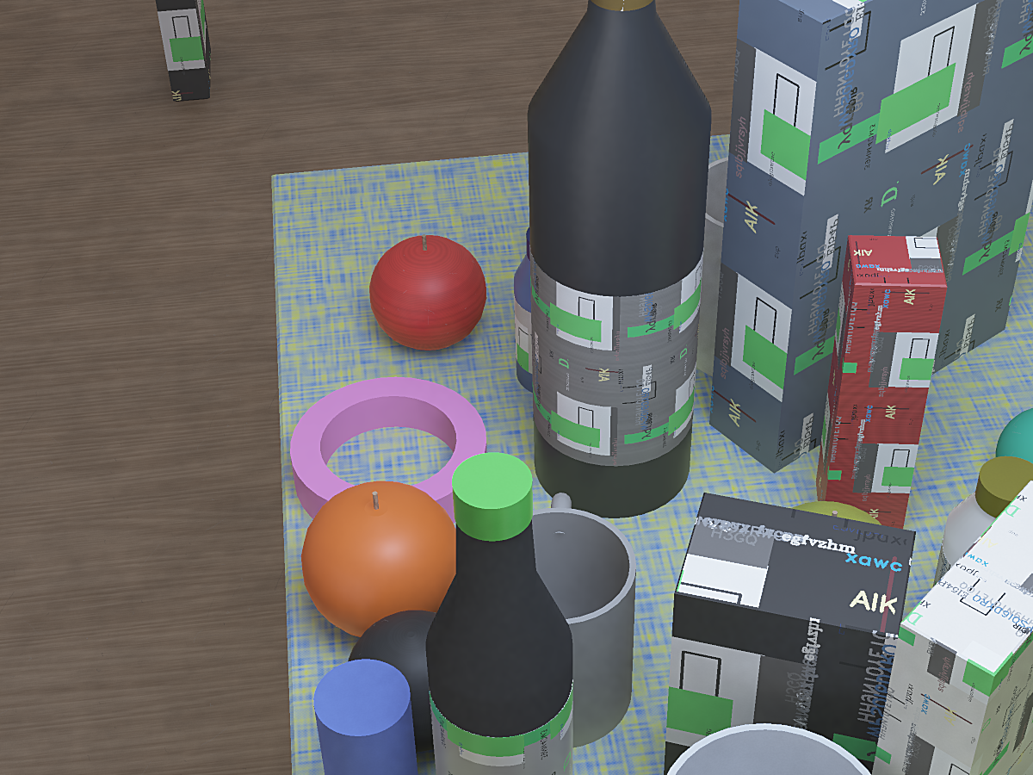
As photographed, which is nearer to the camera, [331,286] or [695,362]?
[695,362]

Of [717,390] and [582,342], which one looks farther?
[717,390]

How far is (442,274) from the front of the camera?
3.336ft

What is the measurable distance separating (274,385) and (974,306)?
111.0 cm

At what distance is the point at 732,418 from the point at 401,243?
0.740 ft

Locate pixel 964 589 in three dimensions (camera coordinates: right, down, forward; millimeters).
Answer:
(168, 76, 648)

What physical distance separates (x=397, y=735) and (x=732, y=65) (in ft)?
6.16

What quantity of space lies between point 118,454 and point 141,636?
0.27 metres

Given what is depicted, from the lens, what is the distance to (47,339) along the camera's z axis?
2.06 m

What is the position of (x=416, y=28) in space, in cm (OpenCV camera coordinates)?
(-14.9, -53.5, 258.1)

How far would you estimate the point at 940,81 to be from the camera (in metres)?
0.87

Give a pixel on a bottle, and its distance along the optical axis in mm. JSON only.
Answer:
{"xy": [498, 637], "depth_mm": 673}

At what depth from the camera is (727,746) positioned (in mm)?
702

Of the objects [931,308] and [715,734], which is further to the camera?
[931,308]

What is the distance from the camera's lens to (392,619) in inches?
32.09

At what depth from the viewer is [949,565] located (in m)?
0.82

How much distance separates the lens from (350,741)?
73.7cm

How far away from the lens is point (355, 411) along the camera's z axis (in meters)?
0.99
